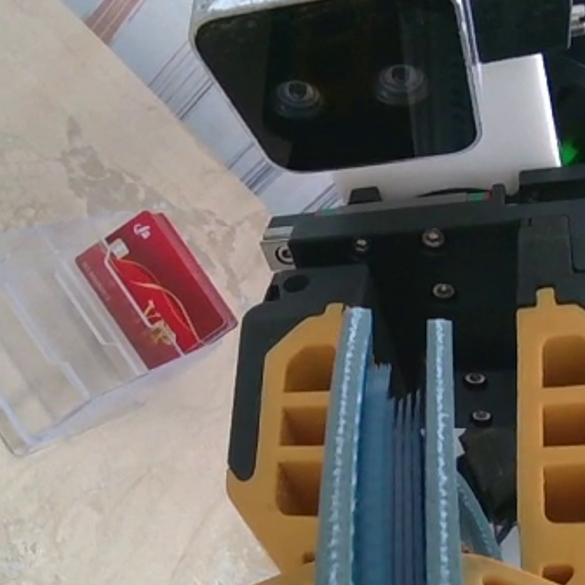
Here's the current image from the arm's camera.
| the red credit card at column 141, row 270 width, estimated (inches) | 2.3 |
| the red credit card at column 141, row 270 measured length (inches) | 3.5 |
